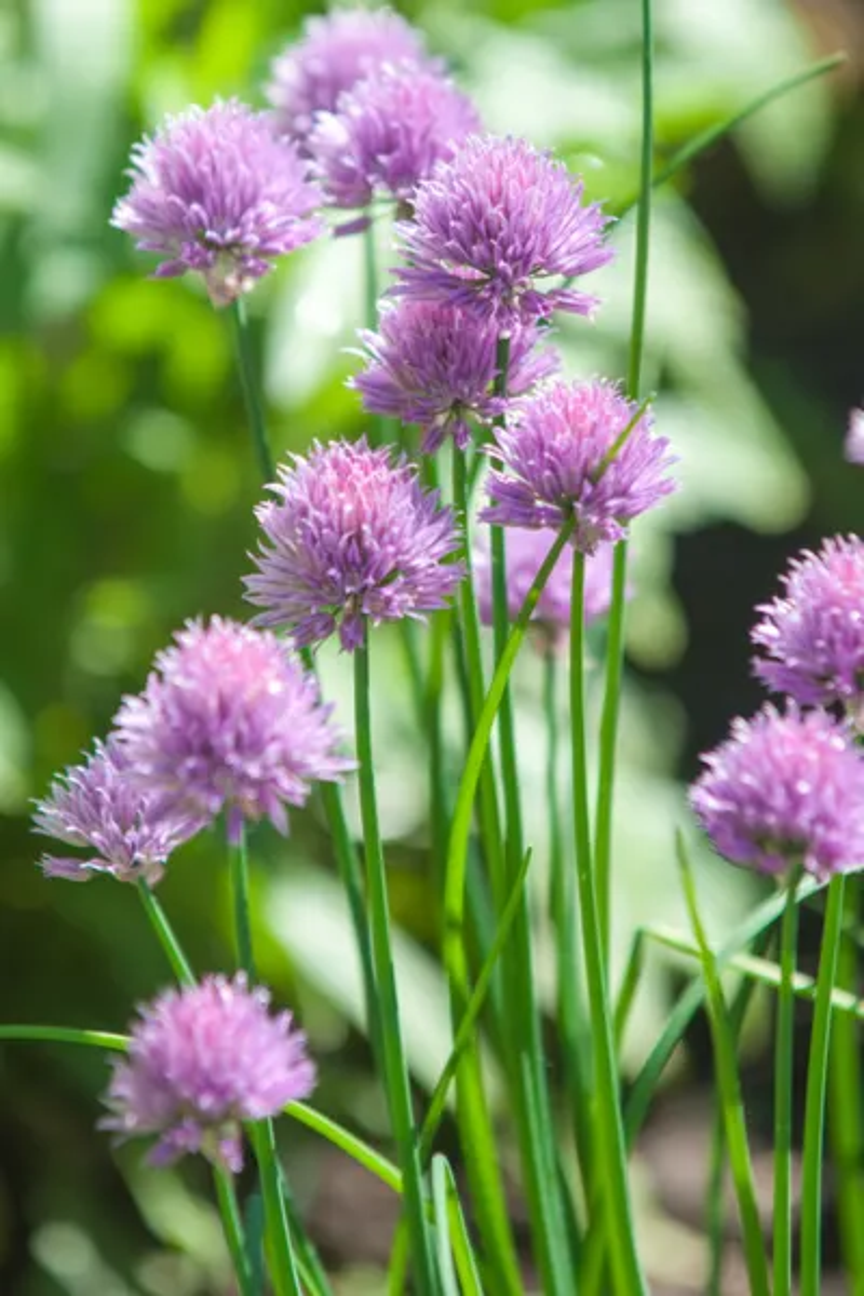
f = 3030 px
Distance from the round flower cluster @ column 351, row 545 to the green stem @ column 523, row 966, in centimeters? Digits only.
Answer: 12.5
the pink-purple floret @ column 230, row 726 vs the curved stem @ column 597, row 968, which is further away
Answer: curved stem
what is distance of the green stem @ column 523, row 966 to the camera
[centimeters] Digits only.
Answer: 52.8
Give me the direct distance from the spot at pixel column 523, row 186 to the curved stem @ column 597, row 968. [centimeters] Digits only.
Answer: 12.1
Looking at this photo, is the round flower cluster @ column 351, row 545 or the spot at pixel column 139, row 212 farther from where the picture was taken?
Answer: spot at pixel column 139, row 212
Let me know the depth of the spot at pixel column 109, row 826. [centimeters] Digits only.
Answer: 44.1
